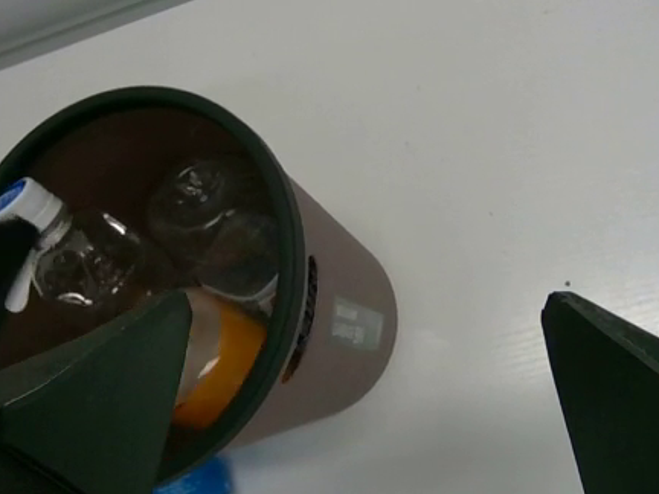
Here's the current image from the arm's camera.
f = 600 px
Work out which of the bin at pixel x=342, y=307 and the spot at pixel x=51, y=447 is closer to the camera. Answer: The spot at pixel x=51, y=447
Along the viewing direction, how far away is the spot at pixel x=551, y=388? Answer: 17.1 inches
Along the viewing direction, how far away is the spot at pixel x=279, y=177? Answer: 10.6 inches
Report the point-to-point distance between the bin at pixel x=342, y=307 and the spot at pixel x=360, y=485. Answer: 8.0 inches
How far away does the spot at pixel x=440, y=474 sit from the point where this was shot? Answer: 17.7 inches
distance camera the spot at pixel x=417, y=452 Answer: 18.1 inches
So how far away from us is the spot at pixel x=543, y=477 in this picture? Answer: 16.7 inches
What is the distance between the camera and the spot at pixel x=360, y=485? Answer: 18.5 inches
